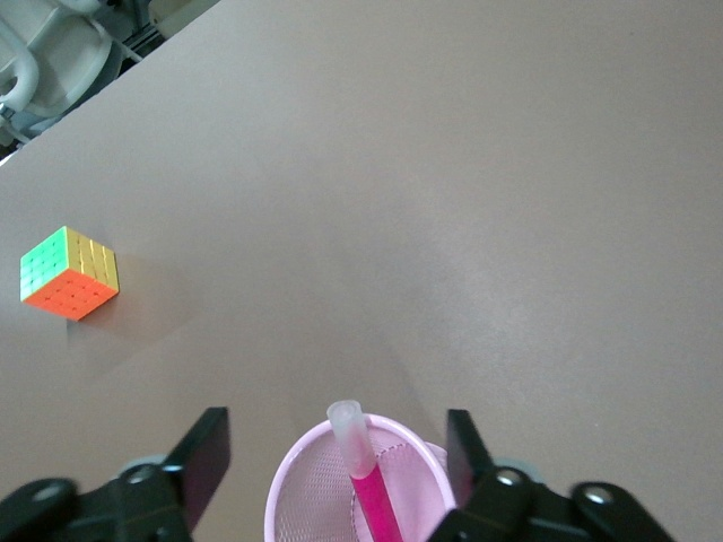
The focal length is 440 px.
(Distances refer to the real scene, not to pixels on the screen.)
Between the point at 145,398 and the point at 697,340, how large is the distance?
41.1 cm

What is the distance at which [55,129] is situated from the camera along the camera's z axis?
646 mm

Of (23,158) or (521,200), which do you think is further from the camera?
(23,158)

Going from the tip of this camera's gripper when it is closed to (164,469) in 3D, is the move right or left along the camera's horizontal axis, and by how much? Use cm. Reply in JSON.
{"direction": "left", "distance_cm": 4.3}

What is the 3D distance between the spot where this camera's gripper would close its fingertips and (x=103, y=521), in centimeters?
8.1

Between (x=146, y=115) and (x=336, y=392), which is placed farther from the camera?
(x=146, y=115)

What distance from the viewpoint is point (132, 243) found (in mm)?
474

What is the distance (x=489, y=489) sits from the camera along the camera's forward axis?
0.105 meters

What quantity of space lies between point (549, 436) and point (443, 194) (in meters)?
0.191

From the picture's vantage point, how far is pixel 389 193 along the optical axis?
37.2cm

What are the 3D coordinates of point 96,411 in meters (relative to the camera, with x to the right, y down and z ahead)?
(-0.244, 0.124, 0.396)

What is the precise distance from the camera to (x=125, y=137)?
0.568 meters

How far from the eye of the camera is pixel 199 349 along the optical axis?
1.249 feet

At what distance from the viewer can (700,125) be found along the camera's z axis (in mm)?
296

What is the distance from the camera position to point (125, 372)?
0.402 m

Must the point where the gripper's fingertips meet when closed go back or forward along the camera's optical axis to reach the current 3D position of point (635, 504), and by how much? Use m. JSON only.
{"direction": "back", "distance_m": 0.066}

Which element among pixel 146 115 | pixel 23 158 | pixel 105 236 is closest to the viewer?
pixel 105 236

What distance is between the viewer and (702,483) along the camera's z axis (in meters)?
0.222

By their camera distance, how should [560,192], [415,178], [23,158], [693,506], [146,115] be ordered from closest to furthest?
[693,506]
[560,192]
[415,178]
[146,115]
[23,158]

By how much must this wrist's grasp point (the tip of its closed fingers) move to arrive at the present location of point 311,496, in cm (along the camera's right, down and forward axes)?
(-1.8, 5.5, 6.8)

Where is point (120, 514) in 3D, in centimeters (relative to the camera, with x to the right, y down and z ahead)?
(-5.4, 5.2, 9.5)

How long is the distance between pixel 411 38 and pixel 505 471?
439 mm

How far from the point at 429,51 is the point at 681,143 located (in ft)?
0.775

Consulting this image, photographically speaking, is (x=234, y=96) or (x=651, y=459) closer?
(x=651, y=459)

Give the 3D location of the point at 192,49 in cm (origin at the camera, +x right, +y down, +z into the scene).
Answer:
(-23.7, -31.2, 59.8)

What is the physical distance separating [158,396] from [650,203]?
0.407 m

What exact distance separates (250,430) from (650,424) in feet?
0.864
